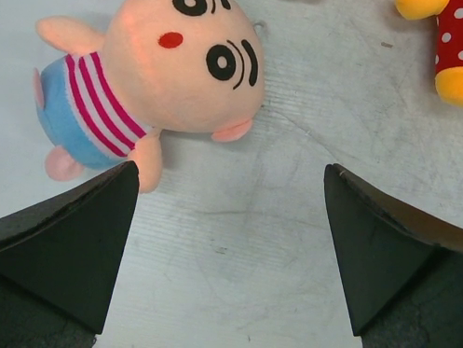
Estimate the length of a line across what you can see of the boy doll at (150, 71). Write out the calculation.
Actual size: about 16.2 cm
Edge pixels: (48, 137), (243, 13)
Size in pixels = sqrt((243 - 48)^2 + (137 - 13)^2) = 231 px
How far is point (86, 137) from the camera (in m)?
0.252
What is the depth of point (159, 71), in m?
0.220
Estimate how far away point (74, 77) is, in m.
0.250
